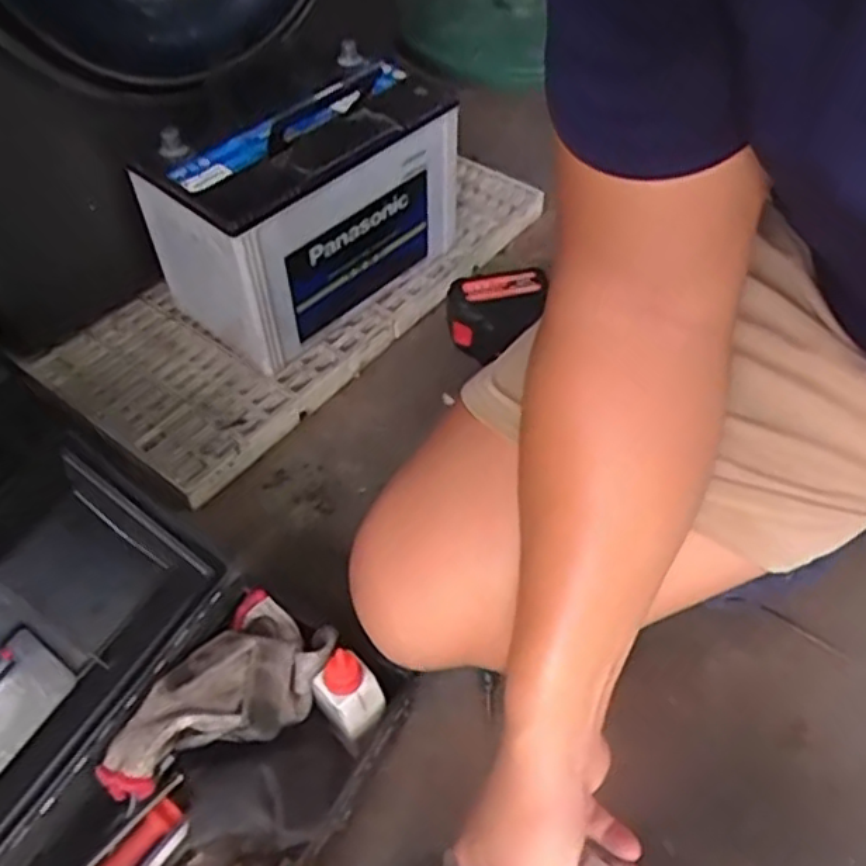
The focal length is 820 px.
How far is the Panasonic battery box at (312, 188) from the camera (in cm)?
87.0
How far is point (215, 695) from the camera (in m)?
0.542
